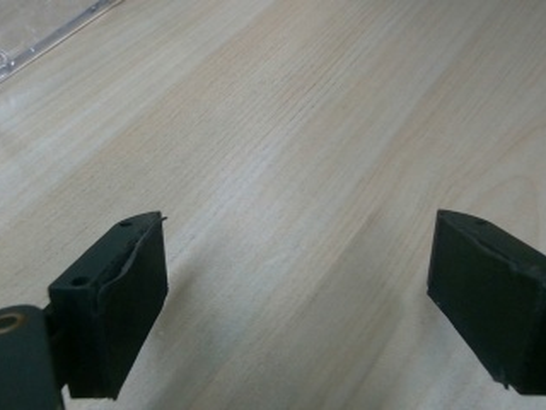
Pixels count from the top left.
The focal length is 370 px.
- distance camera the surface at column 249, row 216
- 12.7 cm
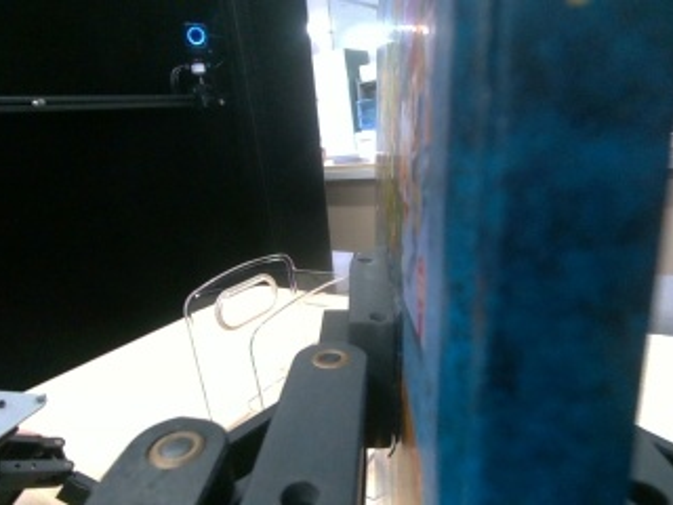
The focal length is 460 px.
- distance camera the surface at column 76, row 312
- 141.7 cm
